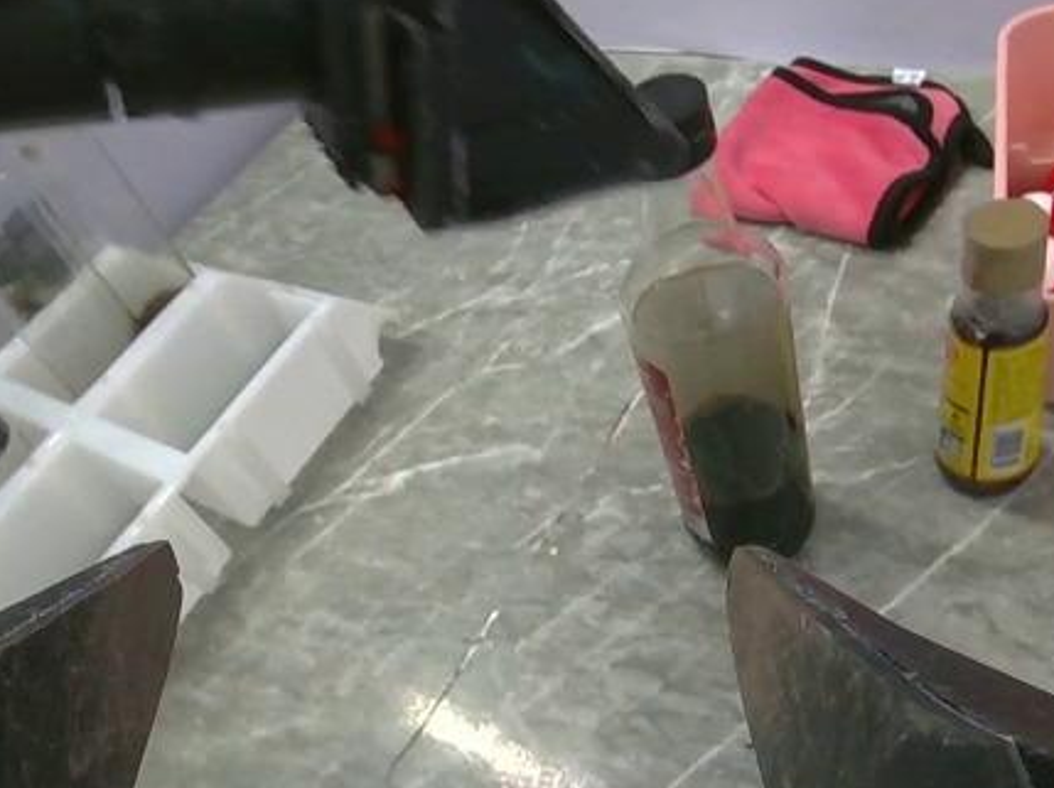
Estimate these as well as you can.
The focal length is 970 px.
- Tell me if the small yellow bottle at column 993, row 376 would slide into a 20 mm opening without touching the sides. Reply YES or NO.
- NO
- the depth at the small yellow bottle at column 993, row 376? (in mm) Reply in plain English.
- 401 mm from the camera.
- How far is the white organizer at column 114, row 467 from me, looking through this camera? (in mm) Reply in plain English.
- Estimated at 595 mm.
